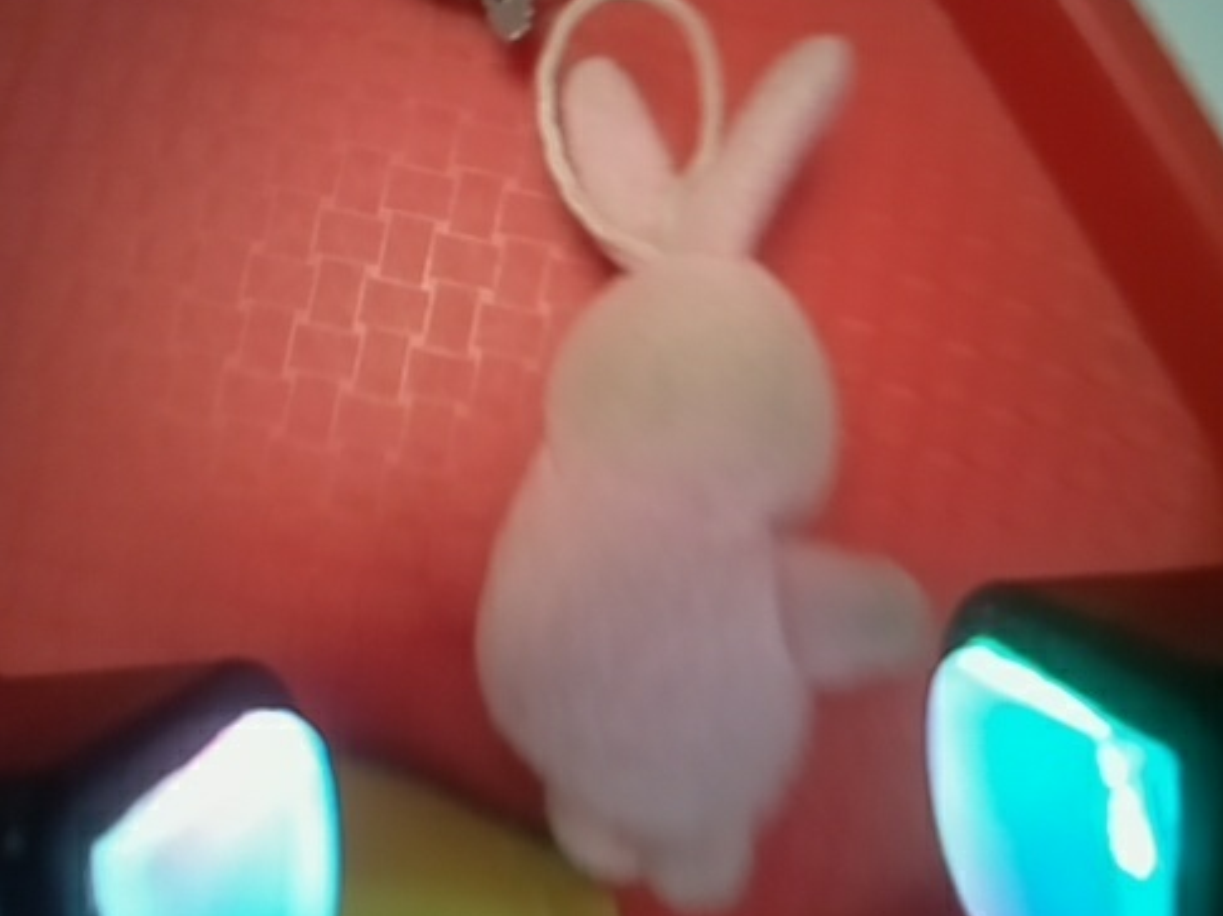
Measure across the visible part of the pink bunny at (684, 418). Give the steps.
True size ≈ 9.6 cm
Edge pixels: (660, 138), (726, 902)
Size in the image = sqrt((726 - 660)^2 + (902 - 138)^2) = 767 px
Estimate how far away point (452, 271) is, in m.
0.12
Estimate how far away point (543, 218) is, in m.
0.12
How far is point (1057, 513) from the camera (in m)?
0.13
